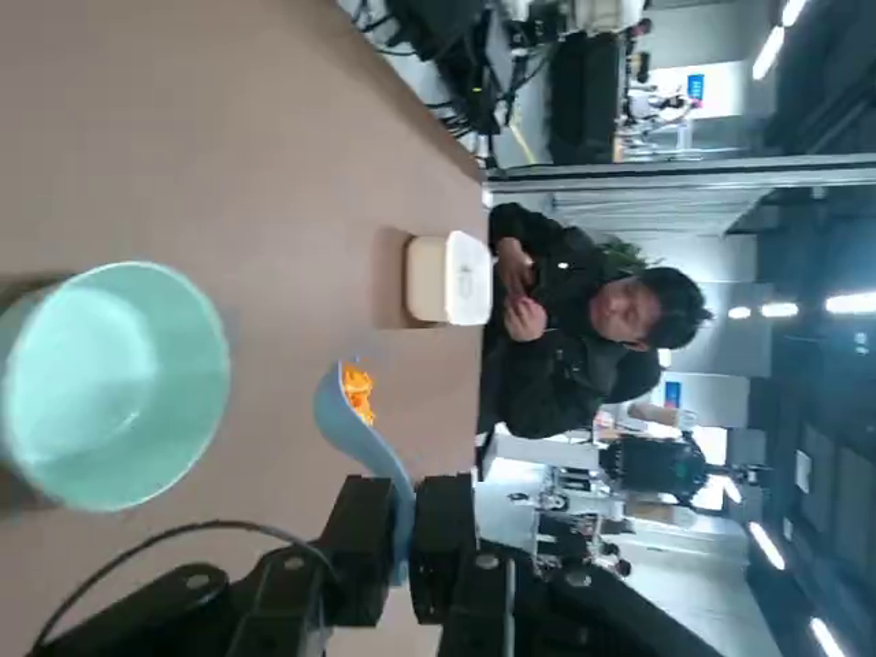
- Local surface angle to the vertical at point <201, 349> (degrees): 15
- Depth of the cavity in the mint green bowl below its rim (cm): 4.3
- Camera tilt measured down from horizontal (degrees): 20
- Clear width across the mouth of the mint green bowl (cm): 11.3
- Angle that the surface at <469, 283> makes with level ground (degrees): 2
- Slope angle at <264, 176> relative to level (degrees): 0
